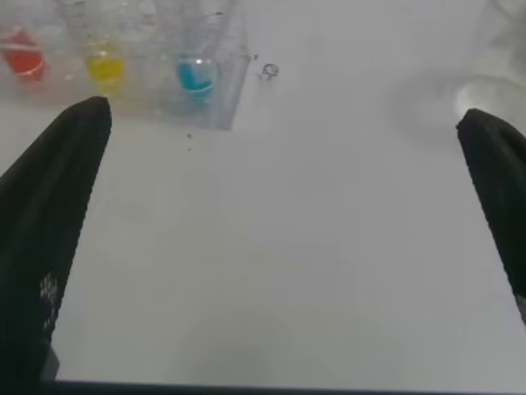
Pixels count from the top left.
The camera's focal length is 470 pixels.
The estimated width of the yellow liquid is 2.7 cm.
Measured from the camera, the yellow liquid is 35.3 cm away.
